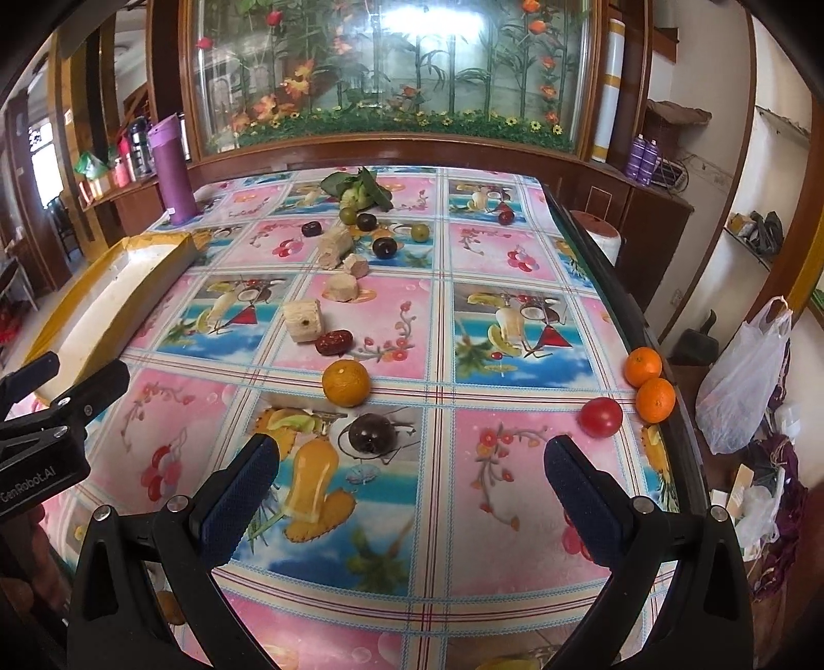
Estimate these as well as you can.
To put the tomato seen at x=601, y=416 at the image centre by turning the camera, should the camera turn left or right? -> right
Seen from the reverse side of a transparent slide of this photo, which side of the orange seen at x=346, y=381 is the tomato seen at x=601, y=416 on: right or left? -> left
